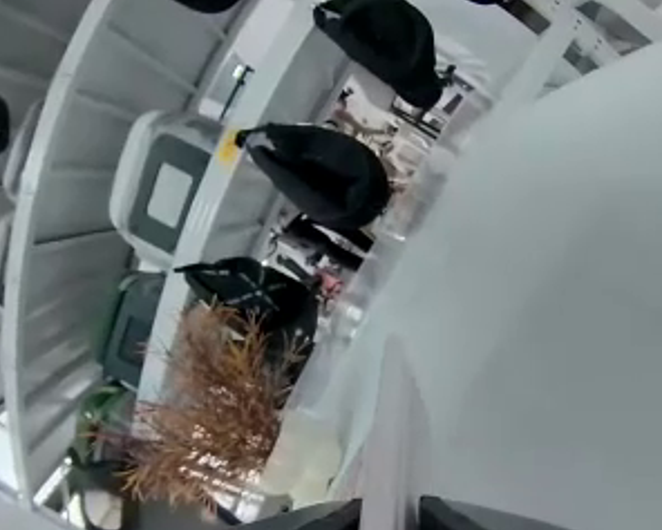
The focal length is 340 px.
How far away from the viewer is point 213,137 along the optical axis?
0.699 metres

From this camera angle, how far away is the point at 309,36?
604 mm

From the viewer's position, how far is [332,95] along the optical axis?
1.111 m

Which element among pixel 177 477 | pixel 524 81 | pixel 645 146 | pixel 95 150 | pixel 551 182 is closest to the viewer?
pixel 645 146

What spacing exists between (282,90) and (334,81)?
1.768 feet

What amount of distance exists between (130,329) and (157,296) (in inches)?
4.47

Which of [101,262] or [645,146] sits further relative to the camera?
[101,262]

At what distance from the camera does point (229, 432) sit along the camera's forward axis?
1.089 ft

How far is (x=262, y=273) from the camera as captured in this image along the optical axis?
61.9 cm

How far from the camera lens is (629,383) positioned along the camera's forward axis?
0.090m

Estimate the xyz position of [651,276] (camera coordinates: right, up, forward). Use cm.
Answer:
(13.0, 0.2, 10.4)

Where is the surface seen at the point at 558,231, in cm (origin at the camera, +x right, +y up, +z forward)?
(12.9, 2.4, 17.2)

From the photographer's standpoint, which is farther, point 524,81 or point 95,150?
point 95,150

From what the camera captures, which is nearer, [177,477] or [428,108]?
[177,477]

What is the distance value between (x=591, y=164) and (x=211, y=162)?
0.600 m

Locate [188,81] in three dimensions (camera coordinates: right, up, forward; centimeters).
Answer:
(-48.6, 62.7, 111.3)

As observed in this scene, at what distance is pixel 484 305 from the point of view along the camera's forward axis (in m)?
0.212

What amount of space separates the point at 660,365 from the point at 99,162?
1.143m

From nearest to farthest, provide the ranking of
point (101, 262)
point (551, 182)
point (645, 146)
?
point (645, 146), point (551, 182), point (101, 262)

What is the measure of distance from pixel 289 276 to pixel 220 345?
289 millimetres

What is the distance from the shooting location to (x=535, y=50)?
582mm

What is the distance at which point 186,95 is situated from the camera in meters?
1.147

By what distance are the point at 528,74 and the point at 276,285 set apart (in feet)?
2.107
